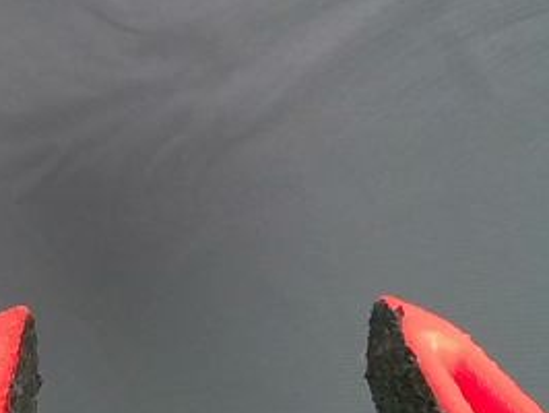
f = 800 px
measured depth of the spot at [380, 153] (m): 0.37
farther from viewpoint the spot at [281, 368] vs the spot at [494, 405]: spot at [281, 368]
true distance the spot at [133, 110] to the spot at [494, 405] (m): 0.27
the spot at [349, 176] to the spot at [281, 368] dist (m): 0.11
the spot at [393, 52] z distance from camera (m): 0.34
